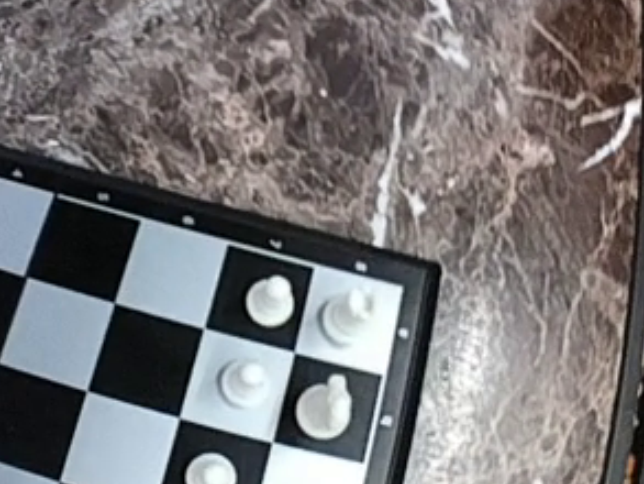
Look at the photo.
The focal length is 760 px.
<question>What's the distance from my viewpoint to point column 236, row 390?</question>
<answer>approximately 0.242 m</answer>
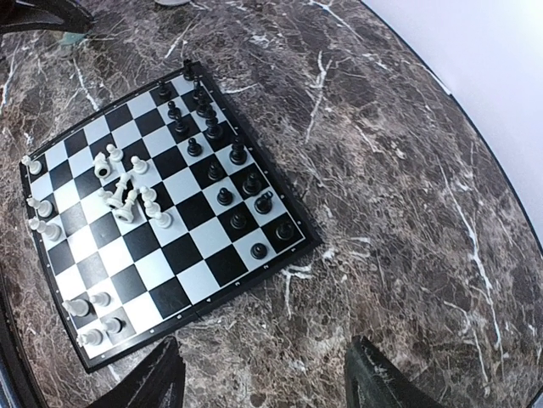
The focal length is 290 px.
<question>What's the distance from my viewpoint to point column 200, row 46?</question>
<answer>approximately 0.382 m</answer>
